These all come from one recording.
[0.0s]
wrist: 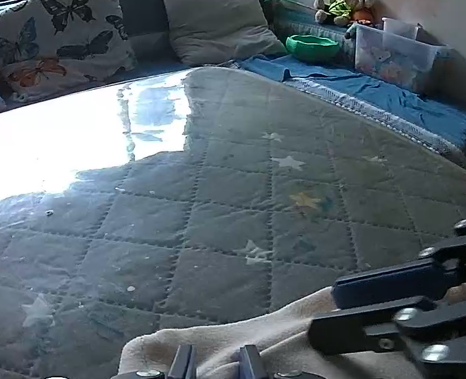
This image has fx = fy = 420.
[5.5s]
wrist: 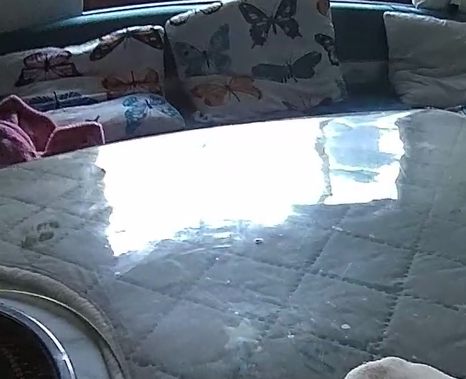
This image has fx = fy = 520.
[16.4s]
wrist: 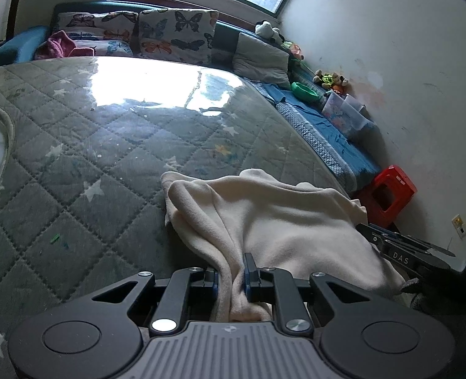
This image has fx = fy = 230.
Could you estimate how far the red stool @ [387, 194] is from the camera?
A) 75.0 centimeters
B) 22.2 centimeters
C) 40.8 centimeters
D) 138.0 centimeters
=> D)
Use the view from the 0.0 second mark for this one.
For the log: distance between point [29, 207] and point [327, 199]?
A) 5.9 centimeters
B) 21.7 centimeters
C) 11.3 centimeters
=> B)
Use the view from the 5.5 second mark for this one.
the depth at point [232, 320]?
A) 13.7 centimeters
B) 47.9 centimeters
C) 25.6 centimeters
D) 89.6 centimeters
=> C)
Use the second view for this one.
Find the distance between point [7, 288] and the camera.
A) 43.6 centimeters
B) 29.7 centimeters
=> B)
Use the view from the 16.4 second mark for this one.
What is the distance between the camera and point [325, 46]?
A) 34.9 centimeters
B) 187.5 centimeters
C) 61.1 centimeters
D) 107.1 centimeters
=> B)
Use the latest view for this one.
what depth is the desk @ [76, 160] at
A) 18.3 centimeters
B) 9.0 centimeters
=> A)
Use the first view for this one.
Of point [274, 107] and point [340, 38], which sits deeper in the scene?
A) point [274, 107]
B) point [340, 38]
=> B)
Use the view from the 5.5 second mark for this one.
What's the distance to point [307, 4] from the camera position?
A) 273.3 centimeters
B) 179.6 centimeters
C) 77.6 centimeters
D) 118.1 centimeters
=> B)
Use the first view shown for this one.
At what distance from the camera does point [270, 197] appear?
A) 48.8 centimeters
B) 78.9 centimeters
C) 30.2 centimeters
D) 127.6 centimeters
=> C)
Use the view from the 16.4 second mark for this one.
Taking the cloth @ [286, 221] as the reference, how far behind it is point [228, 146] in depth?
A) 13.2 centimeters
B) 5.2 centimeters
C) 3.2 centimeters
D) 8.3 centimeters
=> D)
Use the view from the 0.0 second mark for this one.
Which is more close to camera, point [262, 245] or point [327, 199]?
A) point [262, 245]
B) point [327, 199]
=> A)
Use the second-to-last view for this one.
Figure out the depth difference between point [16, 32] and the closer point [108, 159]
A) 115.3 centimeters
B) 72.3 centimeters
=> A)
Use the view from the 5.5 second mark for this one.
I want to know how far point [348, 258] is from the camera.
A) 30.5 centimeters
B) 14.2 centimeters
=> A)
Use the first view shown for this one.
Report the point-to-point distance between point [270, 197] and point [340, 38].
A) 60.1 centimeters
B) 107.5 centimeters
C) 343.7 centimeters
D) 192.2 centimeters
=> D)
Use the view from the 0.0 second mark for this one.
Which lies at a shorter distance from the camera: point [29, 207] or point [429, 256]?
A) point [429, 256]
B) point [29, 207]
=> A)
